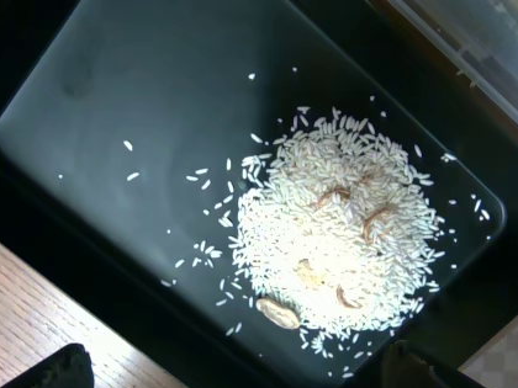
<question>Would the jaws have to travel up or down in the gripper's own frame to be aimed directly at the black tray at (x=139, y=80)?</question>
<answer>Up</answer>
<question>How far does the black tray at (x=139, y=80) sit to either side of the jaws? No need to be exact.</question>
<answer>Left by 5 cm</answer>
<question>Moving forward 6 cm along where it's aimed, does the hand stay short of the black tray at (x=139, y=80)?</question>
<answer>Yes</answer>
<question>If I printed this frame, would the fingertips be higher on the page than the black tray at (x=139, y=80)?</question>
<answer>No</answer>
